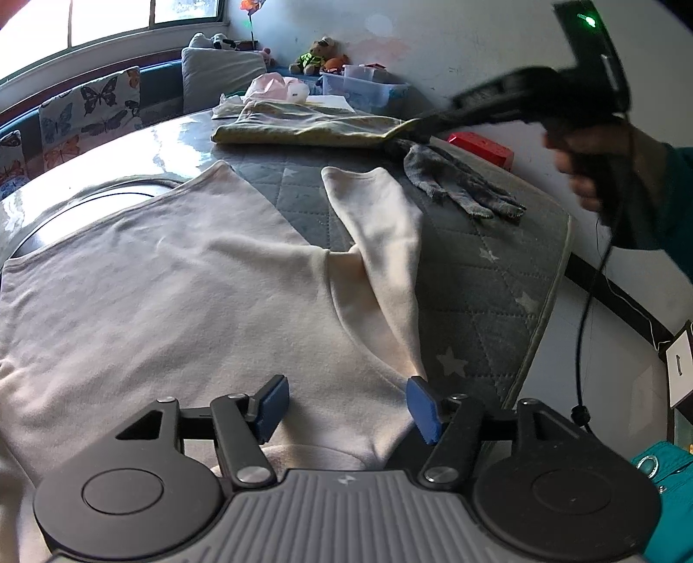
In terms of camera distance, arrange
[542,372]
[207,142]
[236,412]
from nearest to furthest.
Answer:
[236,412] < [207,142] < [542,372]

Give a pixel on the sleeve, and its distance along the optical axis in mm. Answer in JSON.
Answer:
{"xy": [381, 225], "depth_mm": 259}

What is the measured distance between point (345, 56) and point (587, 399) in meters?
2.27

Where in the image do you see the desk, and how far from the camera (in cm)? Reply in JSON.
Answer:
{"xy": [130, 152], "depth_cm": 37.8}

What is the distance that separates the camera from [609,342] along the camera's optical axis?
1250 millimetres

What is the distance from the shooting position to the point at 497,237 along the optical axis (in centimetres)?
31.5

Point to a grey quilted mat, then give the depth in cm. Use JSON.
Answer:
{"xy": [477, 277], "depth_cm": 25.9}

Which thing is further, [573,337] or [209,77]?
[209,77]

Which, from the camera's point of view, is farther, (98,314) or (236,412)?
(98,314)

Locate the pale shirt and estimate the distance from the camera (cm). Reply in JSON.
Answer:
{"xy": [182, 286], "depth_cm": 20.4}

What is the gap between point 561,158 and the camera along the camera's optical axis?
0.18 metres

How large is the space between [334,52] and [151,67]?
45.35 inches

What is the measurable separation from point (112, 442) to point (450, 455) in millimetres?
84

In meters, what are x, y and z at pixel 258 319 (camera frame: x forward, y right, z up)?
(0.191, -0.055, -0.009)

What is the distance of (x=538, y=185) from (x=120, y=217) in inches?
67.85

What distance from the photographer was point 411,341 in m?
0.19

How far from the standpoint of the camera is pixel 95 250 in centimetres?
21.8

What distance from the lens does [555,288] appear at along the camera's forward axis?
27.5 cm

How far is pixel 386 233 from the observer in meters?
0.25

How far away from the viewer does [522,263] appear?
290mm

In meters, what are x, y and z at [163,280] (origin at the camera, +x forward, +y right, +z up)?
(0.207, -0.135, 0.017)
